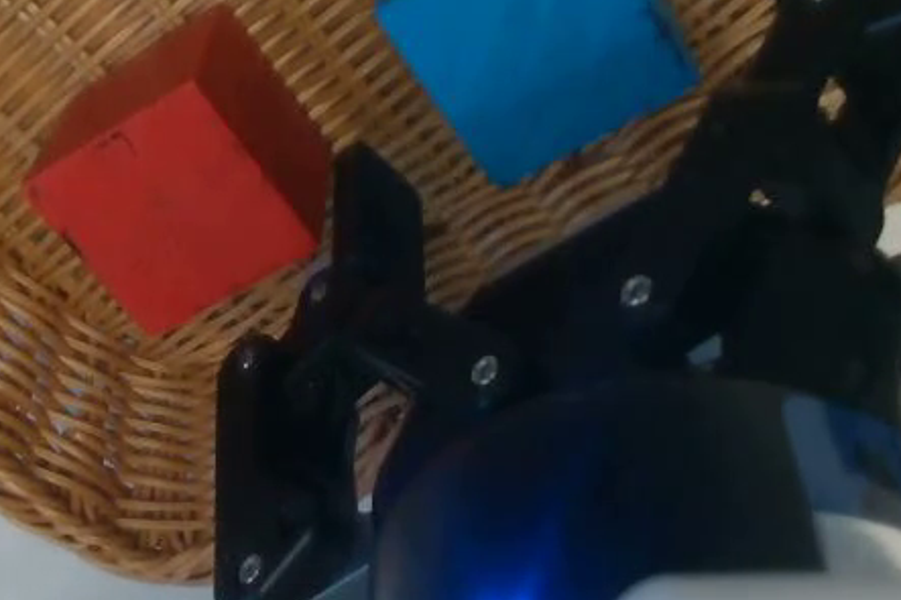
The blue block seen at column 523, row 5 is at a depth of 24 cm.
Looking through the camera, the red block seen at column 184, row 173 is about 27 cm away.
For the red block seen at column 184, row 173, the width is 7 cm.
